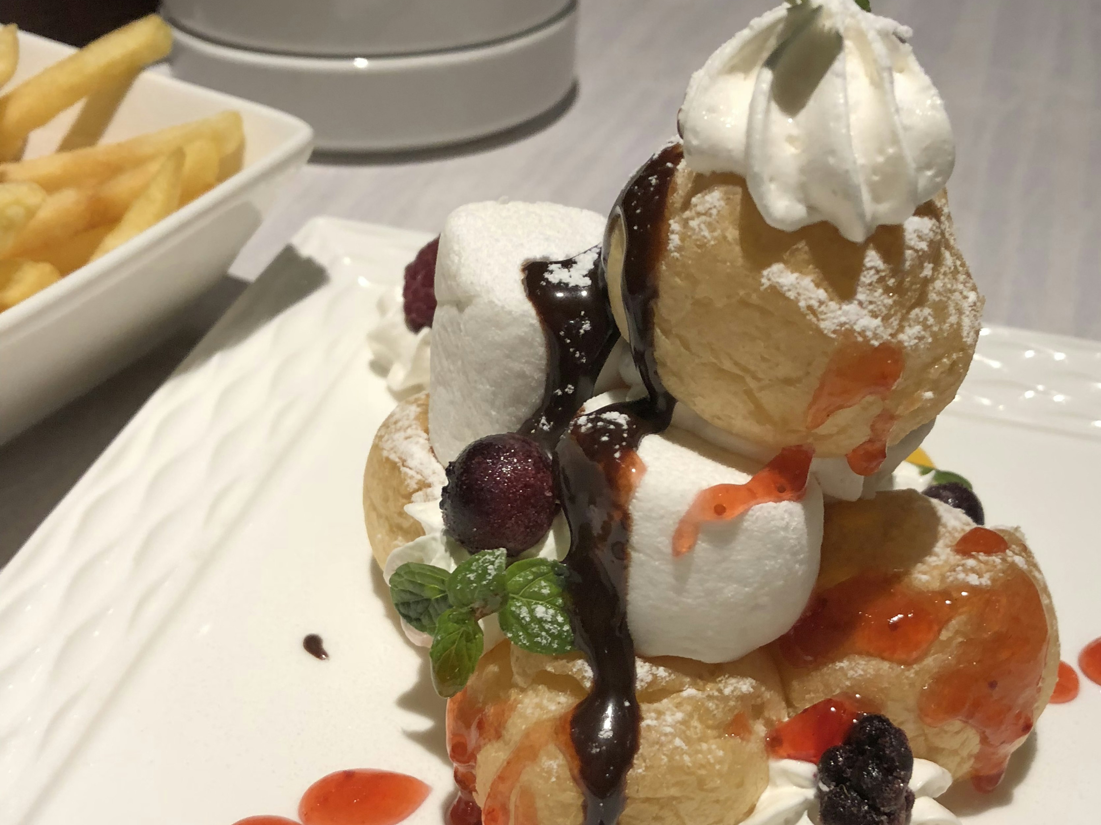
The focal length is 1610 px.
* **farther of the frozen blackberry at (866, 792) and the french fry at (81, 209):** The french fry.
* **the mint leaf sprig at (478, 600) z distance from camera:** 24.3 cm.
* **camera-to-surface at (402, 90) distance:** 42.2 cm.
